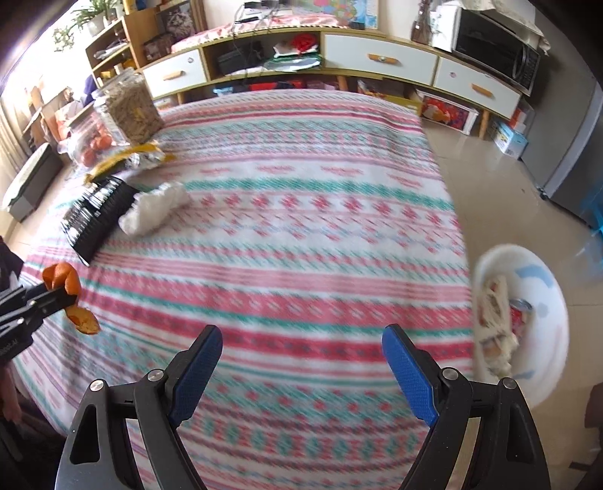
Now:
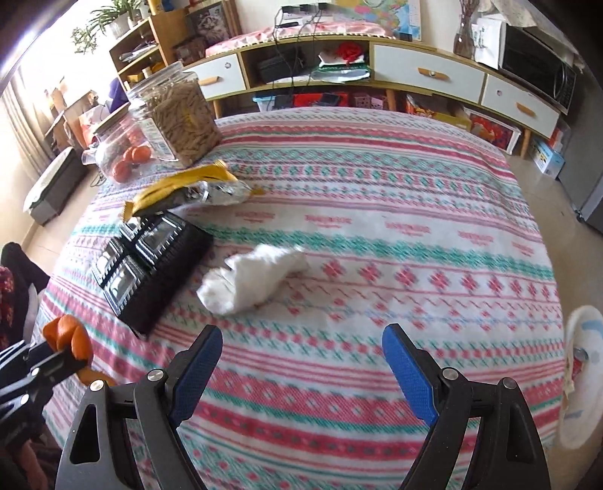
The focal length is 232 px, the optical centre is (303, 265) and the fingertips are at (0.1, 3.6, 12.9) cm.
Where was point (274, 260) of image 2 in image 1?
[163, 194]
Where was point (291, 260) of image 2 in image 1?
[174, 193]
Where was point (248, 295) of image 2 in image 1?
[147, 220]
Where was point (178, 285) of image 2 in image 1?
[114, 225]
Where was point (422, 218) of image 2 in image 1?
[290, 161]
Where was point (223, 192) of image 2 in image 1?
[147, 159]
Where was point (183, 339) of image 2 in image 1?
[113, 259]
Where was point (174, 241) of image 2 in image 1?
[113, 193]
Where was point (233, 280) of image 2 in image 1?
[139, 209]
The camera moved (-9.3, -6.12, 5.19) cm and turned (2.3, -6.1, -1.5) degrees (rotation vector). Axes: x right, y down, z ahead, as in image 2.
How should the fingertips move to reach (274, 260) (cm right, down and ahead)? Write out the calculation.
Match in image 1: (163, 194)
Lens distortion: too large to triangulate
Depth by eye ≈ 14.7 cm
Right of the camera = (x - centre x) × depth / focal length = (274 - 303) × 14.7 / 232 = -1.8 cm
Down from the camera = (y - centre y) × depth / focal length = (260 - 265) × 14.7 / 232 = -0.3 cm
From the fingertips = (right, down, depth) - fingertips = (-1.8, -0.3, 14.7) - (0.1, 3.6, 12.9) = (-1.9, -3.9, 1.8) cm
Between the fingers? no
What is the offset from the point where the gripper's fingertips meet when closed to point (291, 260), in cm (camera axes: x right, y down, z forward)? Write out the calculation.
Match in image 1: (174, 193)
Lens distortion: too large to triangulate
Depth by eye ≈ 15.1 cm
Right of the camera = (x - centre x) × depth / focal length = (291 - 303) × 15.1 / 232 = -0.8 cm
Down from the camera = (y - centre y) × depth / focal length = (260 - 265) × 15.1 / 232 = -0.3 cm
From the fingertips = (right, down, depth) - fingertips = (-0.8, -0.3, 15.1) - (0.1, 3.6, 12.9) = (-0.9, -3.9, 2.2) cm
Between the fingers? no
